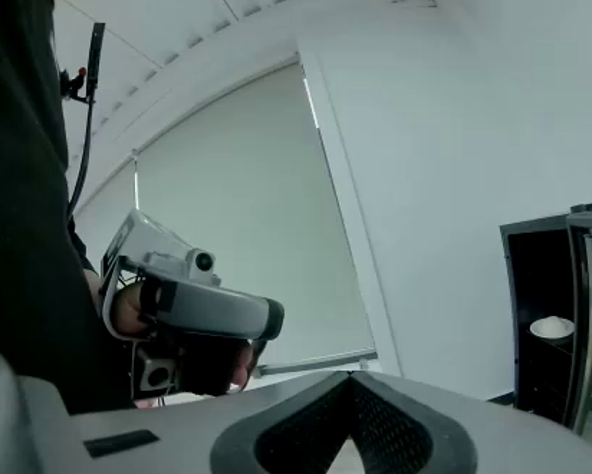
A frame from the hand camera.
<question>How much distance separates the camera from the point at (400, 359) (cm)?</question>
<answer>The point at (400, 359) sits about 88.9 centimetres away.</answer>
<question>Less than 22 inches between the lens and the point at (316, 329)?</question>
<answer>no</answer>
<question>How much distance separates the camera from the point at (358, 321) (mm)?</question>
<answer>1096 millimetres, roughly.</answer>
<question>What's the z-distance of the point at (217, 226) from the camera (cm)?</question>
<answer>Around 147.3 centimetres.</answer>
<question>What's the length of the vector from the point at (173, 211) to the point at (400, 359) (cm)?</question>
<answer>Somewhere around 183.9 centimetres.</answer>
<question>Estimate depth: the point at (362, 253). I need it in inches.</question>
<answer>Approximately 38.7 inches.</answer>
